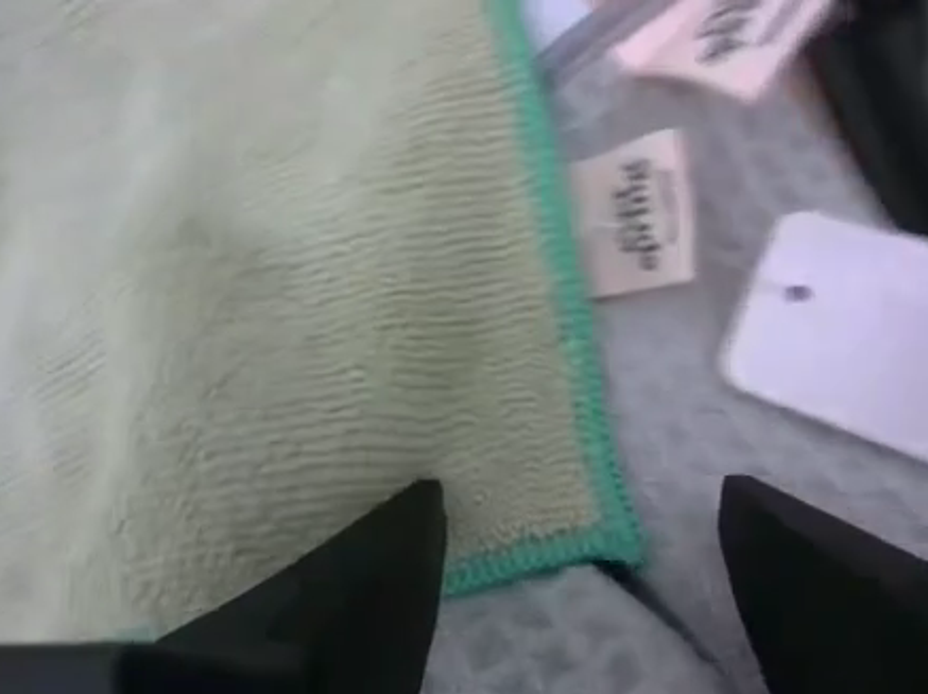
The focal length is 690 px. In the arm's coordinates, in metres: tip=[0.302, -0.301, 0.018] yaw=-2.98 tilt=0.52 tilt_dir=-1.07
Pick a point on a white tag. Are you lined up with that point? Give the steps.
White tag: pixel (680, 43)
Where the gripper would land: (581, 507)
Error right in the picture ≈ 0.019 m
Error up in the picture ≈ 0.087 m
Picture right, in the arm's axes = (cos(yaw), sin(yaw)) = (cos(-2.98), sin(-2.98)) = (-0.987, -0.161)
Picture up, in the arm's axes = (-sin(yaw), cos(yaw)) = (0.161, -0.987)
Move = error right × picture right + error up × picture up = 0.019 × (-0.987, -0.161) + 0.087 × (0.161, -0.987) = (-0.005, -0.089) m
Goal = tip + move = (0.302, -0.301) + (-0.005, -0.089) = (0.297, -0.390) m
Length of the move = √((-0.005)² + (-0.089)²) = 0.089 m
Lined up (within 0.02 m)? 0.089 ≥ 0.02, so no
